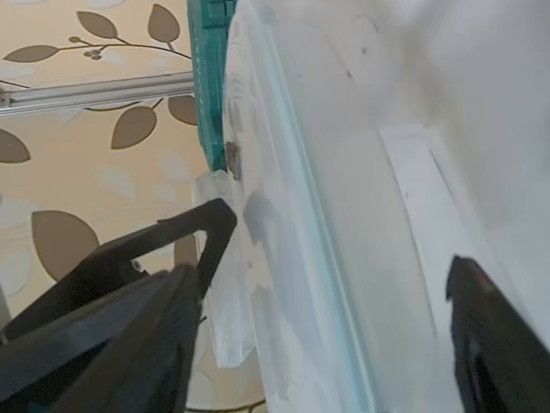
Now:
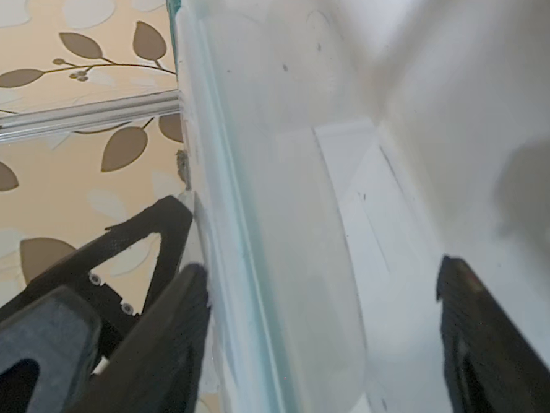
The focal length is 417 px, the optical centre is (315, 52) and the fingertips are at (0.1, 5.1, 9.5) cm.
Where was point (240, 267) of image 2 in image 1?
[320, 261]
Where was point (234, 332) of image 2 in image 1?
[315, 321]
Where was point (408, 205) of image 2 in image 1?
[453, 206]
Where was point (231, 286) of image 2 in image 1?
[309, 279]
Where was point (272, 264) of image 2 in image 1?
[350, 257]
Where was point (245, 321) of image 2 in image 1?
[326, 311]
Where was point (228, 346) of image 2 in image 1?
[306, 334]
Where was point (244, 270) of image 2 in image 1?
[324, 264]
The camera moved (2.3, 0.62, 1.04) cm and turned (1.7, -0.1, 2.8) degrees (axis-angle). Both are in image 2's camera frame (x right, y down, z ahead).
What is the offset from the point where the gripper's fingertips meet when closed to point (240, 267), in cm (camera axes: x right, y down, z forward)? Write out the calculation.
In image 1: (320, 261)
Lens distortion: small
Corrected for the turn = (320, 261) rotated by (-1.7, 0.1, -2.8) degrees = (331, 276)
Disparity in x = 331 - 240 = 91 px
Pixels from centre = 331 - 315 = 16 px
Depth = (focal length * move right - pixels from centre * move ahead) / disparity = (417 * 2.3 - 16 * 1.04) / 91 = (959.1 - 16.64) / 91 = 942.46 / 91 = 10.4 cm
Right of the camera ~ -1.9 cm
Down from the camera ~ 5.0 cm
Offset = (right, down, depth) - fingertips = (-1.9, 5.0, 10.4) - (0.1, 5.1, 9.5) = (-2.0, -0.1, 0.9) cm
Is that point where the fingertips would close? maybe
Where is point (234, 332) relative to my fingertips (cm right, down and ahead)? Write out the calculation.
In image 1: (315, 321)
Lens distortion: small
Corrected for the turn = (315, 321) rotated by (-1.7, 0.1, -2.8) degrees = (329, 339)
Disparity in x = 329 - 234 = 95 px
Pixels from centre = 329 - 315 = 14 px
Depth = (focal length * move right - pixels from centre * move ahead) / disparity = (417 * 2.3 - 14 * 1.04) / 95 = (959.1 - 14.56) / 95 = 944.54 / 95 = 9.9 cm
Right of the camera ~ -2.0 cm
Down from the camera ~ 6.2 cm
Offset = (right, down, depth) - fingertips = (-2.0, 6.2, 9.9) - (0.1, 5.1, 9.5) = (-2.1, 1.1, 0.4) cm
Is that point where the fingertips would close? maybe
